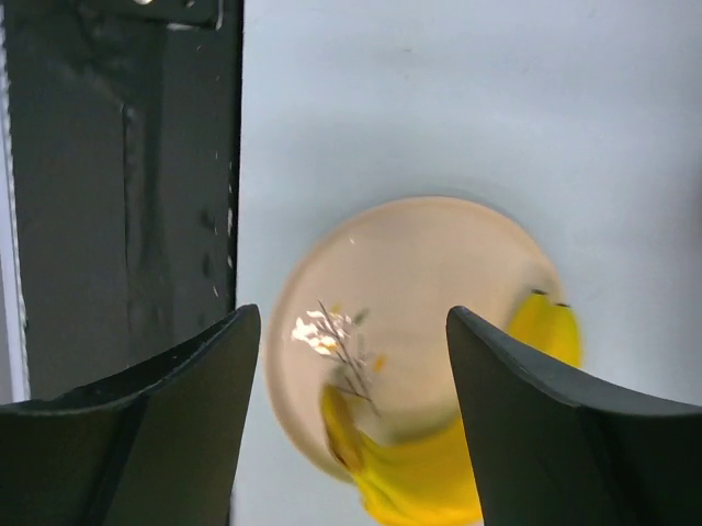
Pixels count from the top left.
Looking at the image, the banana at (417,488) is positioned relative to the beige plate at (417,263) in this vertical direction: down.
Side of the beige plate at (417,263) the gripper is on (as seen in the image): left
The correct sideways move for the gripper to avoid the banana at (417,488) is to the left.
